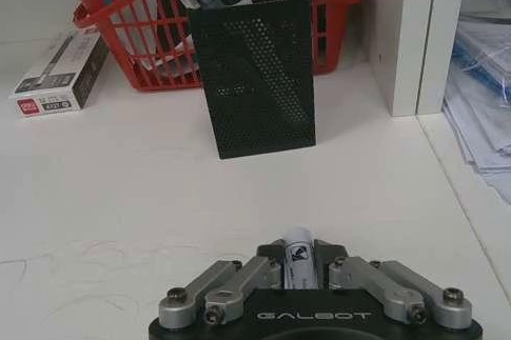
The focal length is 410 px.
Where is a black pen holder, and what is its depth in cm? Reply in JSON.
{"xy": [255, 62], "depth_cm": 25.4}
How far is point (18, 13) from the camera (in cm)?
49.1
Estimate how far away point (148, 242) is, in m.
0.248
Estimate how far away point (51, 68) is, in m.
0.395
